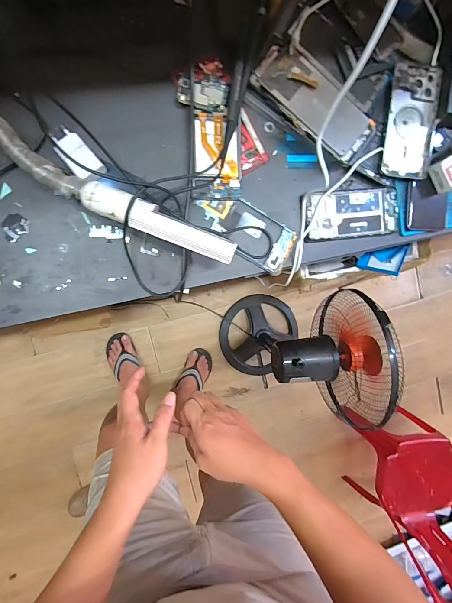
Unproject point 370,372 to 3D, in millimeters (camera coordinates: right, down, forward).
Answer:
(371, 183, 811)

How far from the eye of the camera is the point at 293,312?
129.8 centimetres

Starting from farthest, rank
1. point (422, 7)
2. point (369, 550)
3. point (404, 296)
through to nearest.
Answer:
point (404, 296), point (422, 7), point (369, 550)

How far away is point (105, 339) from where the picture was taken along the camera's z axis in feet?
3.846

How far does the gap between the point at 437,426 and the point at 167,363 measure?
1.270m

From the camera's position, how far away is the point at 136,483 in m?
0.369

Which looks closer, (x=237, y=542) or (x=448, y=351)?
(x=237, y=542)

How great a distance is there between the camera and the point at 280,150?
0.469m

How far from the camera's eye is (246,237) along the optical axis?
1.543 feet

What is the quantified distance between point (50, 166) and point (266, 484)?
0.472 meters

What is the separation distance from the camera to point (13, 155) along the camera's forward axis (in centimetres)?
37.4

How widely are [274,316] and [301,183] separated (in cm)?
84.6

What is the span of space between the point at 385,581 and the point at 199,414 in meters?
0.273

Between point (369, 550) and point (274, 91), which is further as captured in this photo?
point (274, 91)

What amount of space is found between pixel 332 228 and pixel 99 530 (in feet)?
1.627

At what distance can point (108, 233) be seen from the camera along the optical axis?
1.423 feet

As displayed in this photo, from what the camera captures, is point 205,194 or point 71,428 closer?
point 205,194

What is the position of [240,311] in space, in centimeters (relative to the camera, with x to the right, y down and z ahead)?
(6.0, 4.1, 126.1)

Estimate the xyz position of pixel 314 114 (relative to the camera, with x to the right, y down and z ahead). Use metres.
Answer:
(0.121, -0.257, 0.433)

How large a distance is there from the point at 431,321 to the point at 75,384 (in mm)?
1528

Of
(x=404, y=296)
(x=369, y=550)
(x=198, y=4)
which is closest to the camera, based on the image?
(x=369, y=550)

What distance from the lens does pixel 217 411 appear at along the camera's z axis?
17.66 inches

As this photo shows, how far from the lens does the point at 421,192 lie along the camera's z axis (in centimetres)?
51.4
